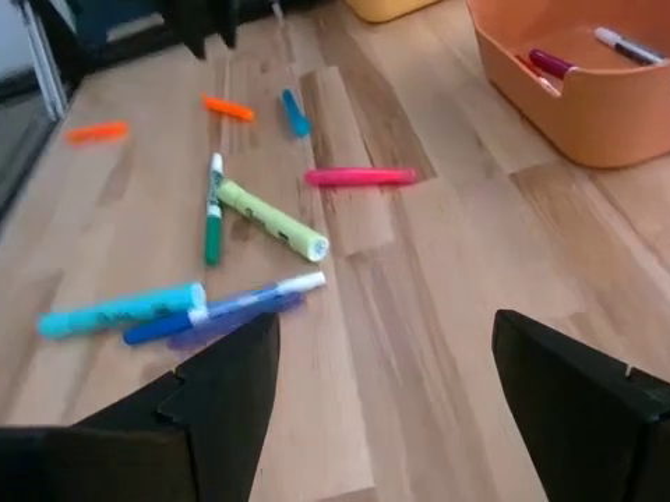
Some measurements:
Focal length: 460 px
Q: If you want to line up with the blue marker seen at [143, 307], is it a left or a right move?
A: Left for the blue marker seen at [143, 307].
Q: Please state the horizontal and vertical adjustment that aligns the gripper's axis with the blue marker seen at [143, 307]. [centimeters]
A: Go 14.8 cm to the left and 8.5 cm down.
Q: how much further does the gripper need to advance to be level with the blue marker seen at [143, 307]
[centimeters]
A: Close to 17.2 cm.
